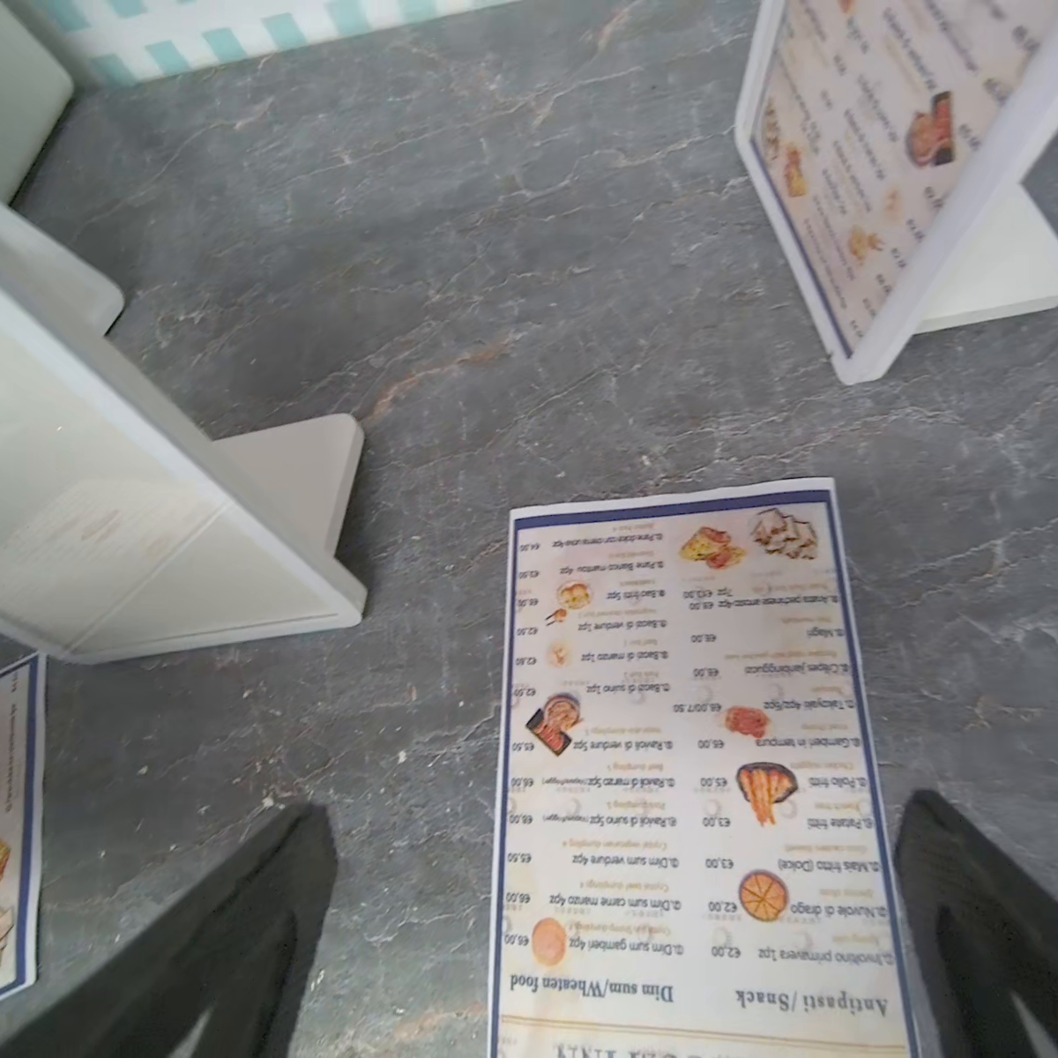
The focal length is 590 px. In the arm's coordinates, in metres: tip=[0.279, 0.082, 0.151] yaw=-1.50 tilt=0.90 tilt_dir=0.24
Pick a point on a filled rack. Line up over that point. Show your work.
Filled rack: pixel (1001, 267)
Going straight down, the gripper lands at: (687, 820)
Gap right in the picture ≈ 0.150 m
Gap up in the picture ≈ 0.211 m
Picture right, in the arm's axes = (cos(yaw), sin(yaw)) = (cos(-1.50), sin(-1.50)) = (0.071, -0.997)
Picture up, in the arm's axes = (-sin(yaw), cos(yaw)) = (0.997, 0.071)
Move = gap right * picture right + gap up * picture up = 0.150 * (0.071, -0.997) + 0.211 * (0.997, 0.071) = (0.221, -0.135) m
Goal = tip + move = (0.279, 0.082) + (0.221, -0.135) = (0.500, -0.053) m
Length of the move = sqrt(0.221^2 + (-0.135)^2) = 0.259 m
Lined up to begin with (within 0.02 m)? 0.259 >= 0.02, so no
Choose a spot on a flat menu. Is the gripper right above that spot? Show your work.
Flat menu: pixel (690, 713)
Going straight down, the gripper lands at: (687, 820)
Gap right in the picture ≈ 0.003 m
Gap up in the picture ≈ 0.036 m
Picture right, in the arm's axes = (cos(yaw), sin(yaw)) = (cos(-1.50), sin(-1.50)) = (0.071, -0.997)
Picture up, in the arm's axes = (-sin(yaw), cos(yaw)) = (0.997, 0.071)
Move = gap right * picture right + gap up * picture up = 0.003 * (0.071, -0.997) + 0.036 * (0.997, 0.071) = (0.036, 0.000) m
Goal = tip + move = (0.279, 0.082) + (0.036, 0.000) = (0.315, 0.082) m
Length of the move = sqrt(0.036^2 + 0.000^2) = 0.036 m
Lined up (within 0.02 m)? 0.036 >= 0.02, so no
